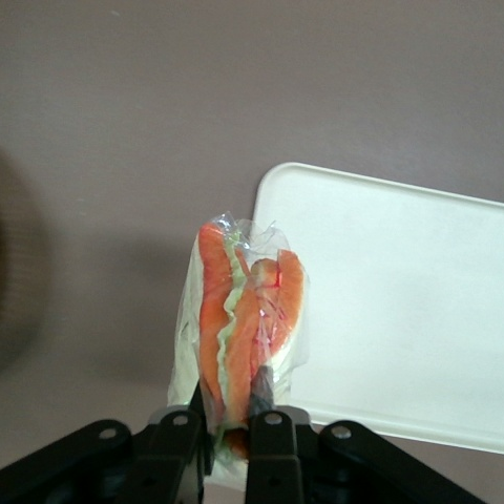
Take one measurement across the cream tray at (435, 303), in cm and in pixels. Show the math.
Real span ≈ 26.9 cm
Edge pixels: (394, 436), (442, 192)
Span in pixels = √((442 − 394)² + (436 − 192)²) = 249 px
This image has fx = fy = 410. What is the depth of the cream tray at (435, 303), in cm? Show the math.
Distance from the camera = focal length × real span ÷ span in pixels = 410 × 26.9 ÷ 249 = 44.3 cm
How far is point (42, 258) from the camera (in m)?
0.42
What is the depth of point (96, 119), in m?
0.40
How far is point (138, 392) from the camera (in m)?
0.44
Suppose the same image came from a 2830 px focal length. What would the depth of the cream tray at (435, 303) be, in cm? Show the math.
Distance from the camera = focal length × real span ÷ span in pixels = 2830 × 26.9 ÷ 249 = 305.7 cm
